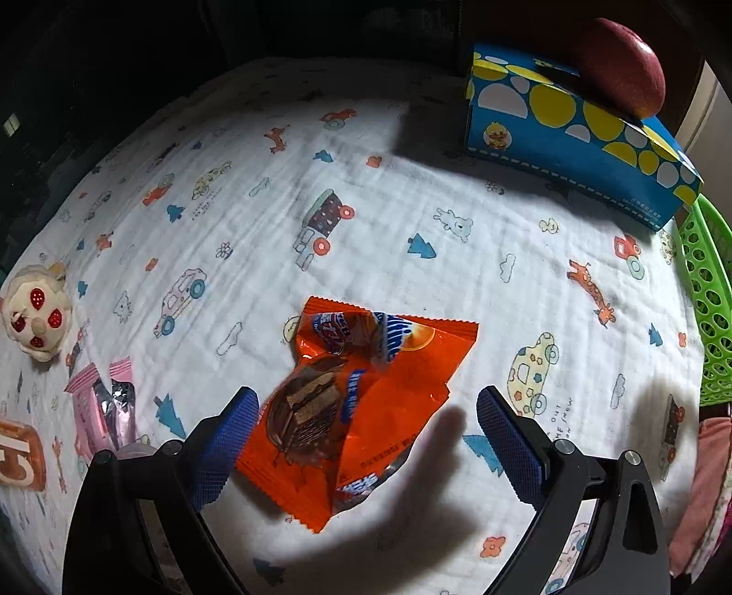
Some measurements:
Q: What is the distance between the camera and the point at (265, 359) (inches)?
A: about 5.4 in
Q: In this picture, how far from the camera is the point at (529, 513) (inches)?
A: about 3.7 in
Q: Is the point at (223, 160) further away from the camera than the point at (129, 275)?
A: yes
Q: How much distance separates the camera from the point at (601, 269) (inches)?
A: about 5.6 in
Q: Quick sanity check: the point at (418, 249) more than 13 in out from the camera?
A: no
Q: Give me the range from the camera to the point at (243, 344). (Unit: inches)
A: about 5.6 in
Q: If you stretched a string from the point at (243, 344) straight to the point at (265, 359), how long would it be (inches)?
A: about 0.7 in
